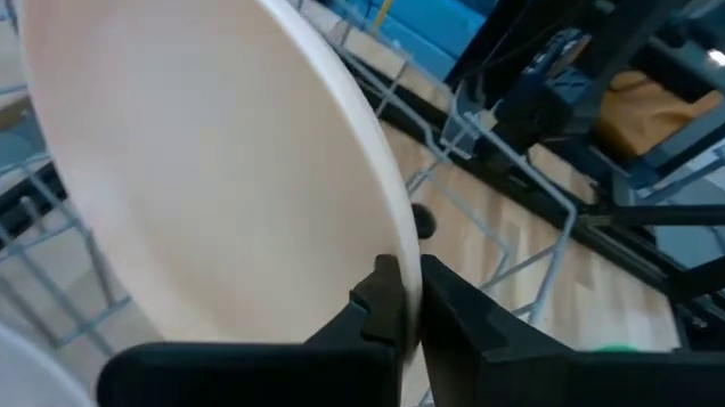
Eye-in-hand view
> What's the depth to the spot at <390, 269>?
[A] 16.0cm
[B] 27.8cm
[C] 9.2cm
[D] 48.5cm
C
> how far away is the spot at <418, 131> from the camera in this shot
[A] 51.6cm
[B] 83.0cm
A
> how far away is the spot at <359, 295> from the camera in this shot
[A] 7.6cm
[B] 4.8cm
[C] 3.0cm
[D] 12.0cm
A
